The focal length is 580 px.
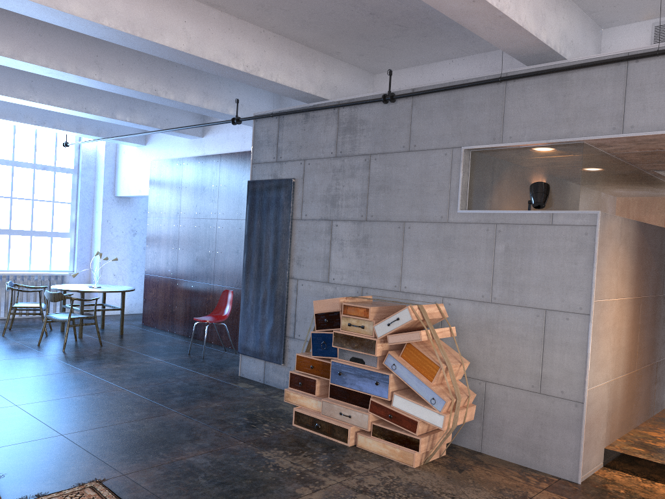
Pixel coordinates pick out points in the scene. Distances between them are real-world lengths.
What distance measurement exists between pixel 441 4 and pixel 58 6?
298 centimetres

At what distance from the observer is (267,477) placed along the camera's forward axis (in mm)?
4284

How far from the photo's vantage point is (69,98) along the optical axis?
8239mm

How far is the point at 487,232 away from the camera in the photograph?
5.10m

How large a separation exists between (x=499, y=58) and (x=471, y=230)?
2.22 meters

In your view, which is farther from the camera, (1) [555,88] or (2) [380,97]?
(2) [380,97]

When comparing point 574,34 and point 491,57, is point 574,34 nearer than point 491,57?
Yes

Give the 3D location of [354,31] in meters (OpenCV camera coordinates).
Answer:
(-0.03, -2.38, 5.94)

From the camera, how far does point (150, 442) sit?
4844mm

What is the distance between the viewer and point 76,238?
12.0 meters

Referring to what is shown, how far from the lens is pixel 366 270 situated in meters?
6.02

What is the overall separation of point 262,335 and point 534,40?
14.6 ft

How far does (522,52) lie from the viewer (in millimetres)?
4849

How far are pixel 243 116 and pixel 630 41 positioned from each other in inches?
196

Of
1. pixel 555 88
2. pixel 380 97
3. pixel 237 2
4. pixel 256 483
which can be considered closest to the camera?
pixel 256 483

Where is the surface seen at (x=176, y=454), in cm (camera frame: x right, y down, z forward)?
(-145, 154, 462)

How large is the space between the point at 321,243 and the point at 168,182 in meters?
5.27

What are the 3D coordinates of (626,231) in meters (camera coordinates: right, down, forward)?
(2.34, -0.26, 5.00)

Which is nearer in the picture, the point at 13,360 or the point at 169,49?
the point at 169,49

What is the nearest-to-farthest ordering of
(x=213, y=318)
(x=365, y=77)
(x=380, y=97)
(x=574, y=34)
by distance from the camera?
(x=574, y=34), (x=380, y=97), (x=365, y=77), (x=213, y=318)

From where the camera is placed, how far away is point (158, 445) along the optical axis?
4.80 metres

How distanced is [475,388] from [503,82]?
2714mm

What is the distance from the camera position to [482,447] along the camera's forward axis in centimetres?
508
